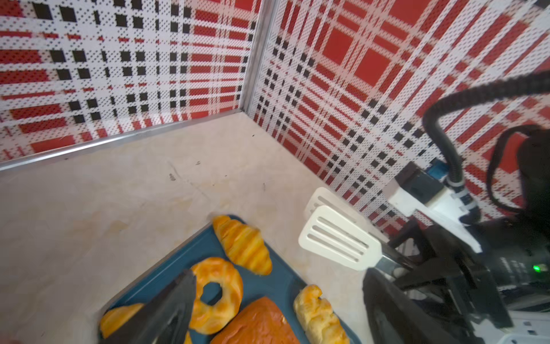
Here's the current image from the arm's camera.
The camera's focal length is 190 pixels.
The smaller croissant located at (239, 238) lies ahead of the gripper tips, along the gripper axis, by 21.9 centimetres.
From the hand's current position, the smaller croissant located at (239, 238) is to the left.
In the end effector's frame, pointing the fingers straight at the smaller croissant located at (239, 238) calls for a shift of 7.4 centimetres left and 19.1 centimetres down.
